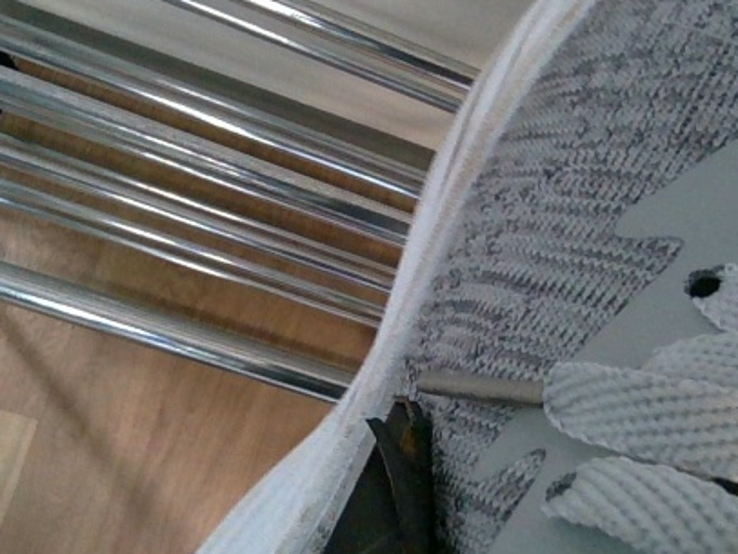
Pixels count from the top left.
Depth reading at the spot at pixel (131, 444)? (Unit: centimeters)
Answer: 70.9cm.
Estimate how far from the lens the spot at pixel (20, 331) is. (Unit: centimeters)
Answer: 69.7cm.
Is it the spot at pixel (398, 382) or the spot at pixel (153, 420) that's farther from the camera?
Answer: The spot at pixel (153, 420).
